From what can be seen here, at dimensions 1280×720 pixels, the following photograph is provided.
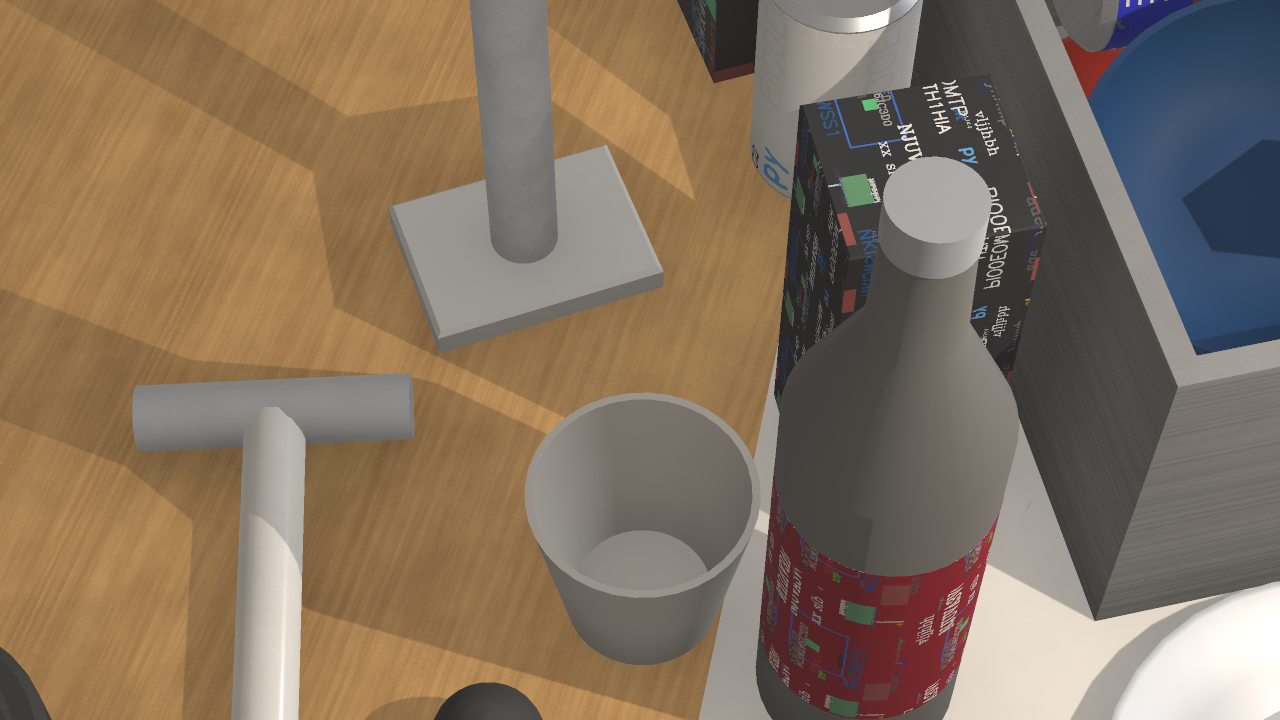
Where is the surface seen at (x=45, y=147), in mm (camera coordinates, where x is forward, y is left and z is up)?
(1049, 263, 94)

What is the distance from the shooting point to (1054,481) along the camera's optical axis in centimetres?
93.9

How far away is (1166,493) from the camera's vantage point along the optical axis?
842 millimetres

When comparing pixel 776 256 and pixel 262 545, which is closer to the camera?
pixel 262 545

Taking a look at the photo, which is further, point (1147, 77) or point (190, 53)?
point (190, 53)

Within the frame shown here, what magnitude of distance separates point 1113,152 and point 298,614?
1.200 feet

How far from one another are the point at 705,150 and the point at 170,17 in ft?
0.842

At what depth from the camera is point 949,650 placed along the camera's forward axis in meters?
0.831

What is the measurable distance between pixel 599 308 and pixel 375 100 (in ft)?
0.498

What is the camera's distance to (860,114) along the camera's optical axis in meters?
0.817

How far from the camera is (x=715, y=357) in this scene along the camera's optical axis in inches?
38.92

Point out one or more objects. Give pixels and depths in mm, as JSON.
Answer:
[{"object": "bottle", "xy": [889, 474], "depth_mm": 723}]

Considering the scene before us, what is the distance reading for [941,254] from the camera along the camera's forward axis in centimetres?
65.3

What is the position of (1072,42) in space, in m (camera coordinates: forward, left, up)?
(0.994, -0.181, 0.133)

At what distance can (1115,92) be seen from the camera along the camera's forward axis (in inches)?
36.53

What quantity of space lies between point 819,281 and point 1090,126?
11.0cm

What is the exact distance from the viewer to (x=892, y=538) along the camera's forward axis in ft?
2.434
